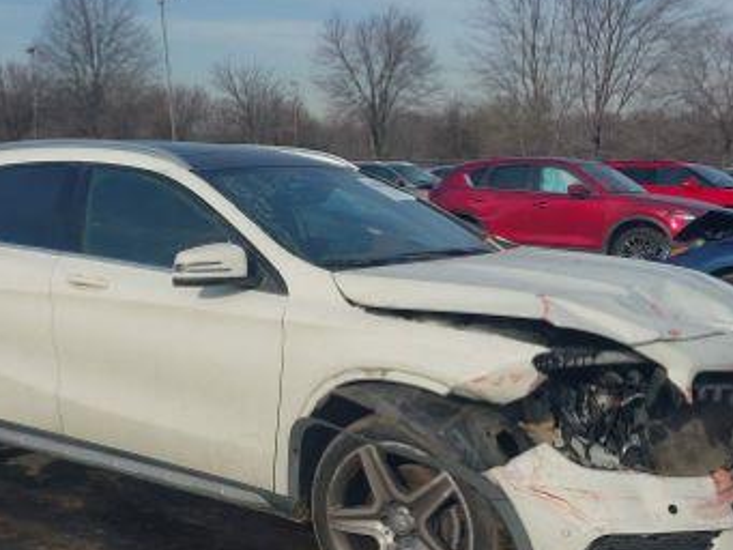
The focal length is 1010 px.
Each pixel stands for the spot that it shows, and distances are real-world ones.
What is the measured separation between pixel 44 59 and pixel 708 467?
6809 cm

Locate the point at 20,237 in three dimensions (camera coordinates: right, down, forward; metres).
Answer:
(-1.66, -0.19, 4.72)

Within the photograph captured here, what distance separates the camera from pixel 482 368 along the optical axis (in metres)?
3.36

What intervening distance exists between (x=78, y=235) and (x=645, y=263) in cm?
254

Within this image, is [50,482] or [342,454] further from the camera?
[50,482]

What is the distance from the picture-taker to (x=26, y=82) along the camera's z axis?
208ft

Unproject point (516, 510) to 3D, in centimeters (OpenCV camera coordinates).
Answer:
(48, 75, 324)

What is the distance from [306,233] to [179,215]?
0.55 meters

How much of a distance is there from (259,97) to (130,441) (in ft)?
189

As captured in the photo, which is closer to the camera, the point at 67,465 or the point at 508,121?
the point at 67,465

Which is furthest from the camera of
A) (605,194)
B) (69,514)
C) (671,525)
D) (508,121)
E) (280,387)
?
(508,121)

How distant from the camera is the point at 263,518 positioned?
4.65 m

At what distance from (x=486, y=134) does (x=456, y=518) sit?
53.0m

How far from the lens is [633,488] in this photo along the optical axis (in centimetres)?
324

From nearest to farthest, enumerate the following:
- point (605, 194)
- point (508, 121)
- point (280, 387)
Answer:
point (280, 387) < point (605, 194) < point (508, 121)

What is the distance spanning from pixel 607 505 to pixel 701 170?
60.2 ft

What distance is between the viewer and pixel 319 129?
209ft

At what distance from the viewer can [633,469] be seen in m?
3.31

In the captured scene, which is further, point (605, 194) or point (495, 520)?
point (605, 194)

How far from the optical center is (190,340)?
4.00m

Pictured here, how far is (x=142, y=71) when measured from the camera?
6628 cm

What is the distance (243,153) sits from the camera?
188 inches

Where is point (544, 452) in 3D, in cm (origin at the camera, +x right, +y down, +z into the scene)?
(57, 57, 327)
